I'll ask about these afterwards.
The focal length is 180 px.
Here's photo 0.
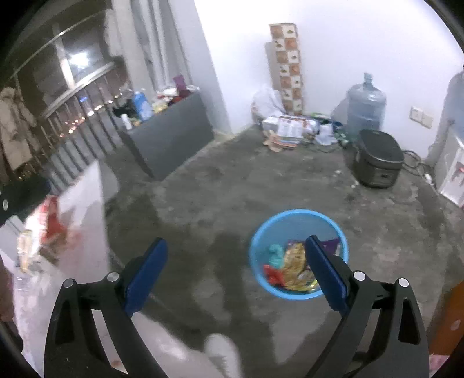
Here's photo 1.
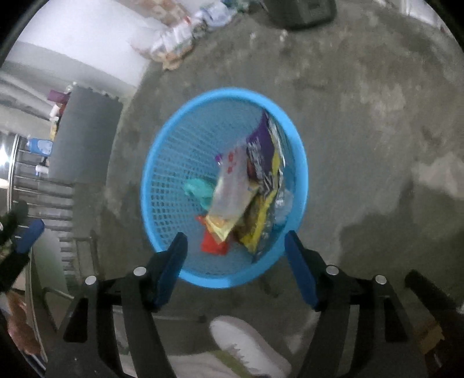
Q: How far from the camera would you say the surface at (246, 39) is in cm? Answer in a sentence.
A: The surface at (246, 39) sits about 49.3 cm away.
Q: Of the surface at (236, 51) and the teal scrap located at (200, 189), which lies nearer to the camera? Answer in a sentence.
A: It's the teal scrap located at (200, 189).
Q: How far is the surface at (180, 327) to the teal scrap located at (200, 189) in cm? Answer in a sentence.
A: I get 49.6 cm.
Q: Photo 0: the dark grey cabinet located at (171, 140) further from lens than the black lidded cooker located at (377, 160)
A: yes
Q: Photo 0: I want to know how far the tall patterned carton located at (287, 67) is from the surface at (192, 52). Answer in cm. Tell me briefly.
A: Roughly 70.0 cm.
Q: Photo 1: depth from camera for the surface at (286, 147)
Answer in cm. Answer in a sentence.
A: That's 17.0 cm.
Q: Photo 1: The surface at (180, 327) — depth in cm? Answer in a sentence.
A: It's about 45.7 cm away.
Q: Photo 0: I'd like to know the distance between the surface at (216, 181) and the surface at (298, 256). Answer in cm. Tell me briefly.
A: Looks like 62.8 cm.
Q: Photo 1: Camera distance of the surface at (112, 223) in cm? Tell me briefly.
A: Close to 73.9 cm.
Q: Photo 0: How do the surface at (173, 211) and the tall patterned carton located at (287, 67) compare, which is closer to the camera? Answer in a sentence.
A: It looks like the surface at (173, 211) is nearer.
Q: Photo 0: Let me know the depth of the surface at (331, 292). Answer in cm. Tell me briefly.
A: 6.9 cm or so.
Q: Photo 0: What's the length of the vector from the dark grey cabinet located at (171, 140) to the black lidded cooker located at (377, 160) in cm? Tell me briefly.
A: ~117.1 cm
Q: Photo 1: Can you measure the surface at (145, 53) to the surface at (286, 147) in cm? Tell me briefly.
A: Approximately 123.3 cm.
